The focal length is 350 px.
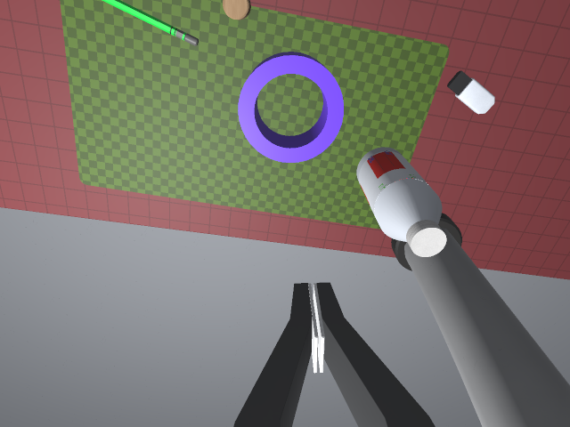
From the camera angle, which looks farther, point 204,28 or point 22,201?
point 22,201

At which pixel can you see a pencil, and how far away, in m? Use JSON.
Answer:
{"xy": [153, 20], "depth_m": 0.362}

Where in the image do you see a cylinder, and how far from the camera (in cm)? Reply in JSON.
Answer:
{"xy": [237, 8], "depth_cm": 33.9}

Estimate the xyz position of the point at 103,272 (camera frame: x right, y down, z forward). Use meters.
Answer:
(-0.860, 0.281, 1.680)

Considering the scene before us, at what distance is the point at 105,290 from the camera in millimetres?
1732

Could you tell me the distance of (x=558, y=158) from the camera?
444mm

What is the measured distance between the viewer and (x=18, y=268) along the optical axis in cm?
166.6

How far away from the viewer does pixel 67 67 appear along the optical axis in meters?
0.389

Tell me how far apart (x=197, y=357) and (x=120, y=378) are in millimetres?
495

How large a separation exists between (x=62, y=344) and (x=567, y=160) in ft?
7.451

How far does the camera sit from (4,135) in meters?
0.428

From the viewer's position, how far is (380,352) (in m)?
1.945

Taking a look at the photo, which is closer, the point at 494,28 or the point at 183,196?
the point at 494,28

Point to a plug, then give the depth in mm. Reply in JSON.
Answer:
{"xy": [471, 92], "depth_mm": 395}

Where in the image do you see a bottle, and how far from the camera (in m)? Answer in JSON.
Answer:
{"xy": [402, 201], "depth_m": 0.326}

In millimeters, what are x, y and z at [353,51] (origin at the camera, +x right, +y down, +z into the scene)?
(74, -175, 382)

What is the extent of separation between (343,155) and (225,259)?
128.8 centimetres

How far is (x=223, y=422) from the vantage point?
2.243 meters

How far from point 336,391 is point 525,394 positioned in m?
2.104

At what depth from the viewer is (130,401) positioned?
214.2 cm

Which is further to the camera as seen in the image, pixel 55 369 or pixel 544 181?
pixel 55 369
